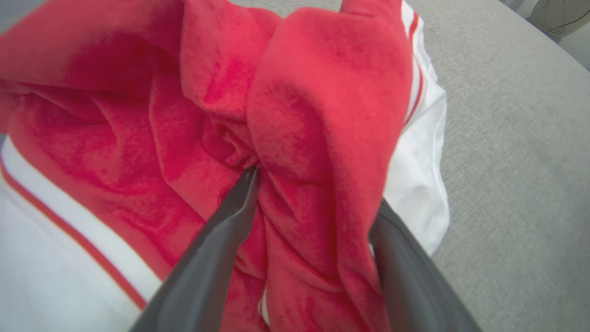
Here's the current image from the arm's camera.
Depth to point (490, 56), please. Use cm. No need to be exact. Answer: 26 cm
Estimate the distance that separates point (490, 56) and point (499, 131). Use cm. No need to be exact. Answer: 13 cm
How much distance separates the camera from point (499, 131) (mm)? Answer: 188 mm
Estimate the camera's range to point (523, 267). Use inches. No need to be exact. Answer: 5 in
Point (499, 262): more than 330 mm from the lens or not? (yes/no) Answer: No
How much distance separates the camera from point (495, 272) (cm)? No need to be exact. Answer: 13 cm
